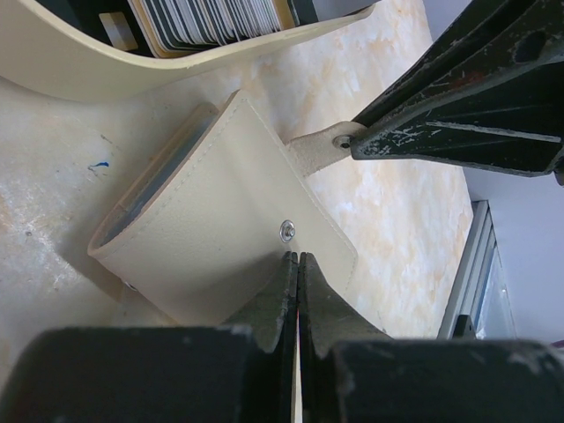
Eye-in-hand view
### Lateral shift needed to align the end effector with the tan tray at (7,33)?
left: 5.8 cm

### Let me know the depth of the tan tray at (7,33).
approximately 7.6 cm

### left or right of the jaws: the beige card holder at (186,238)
left

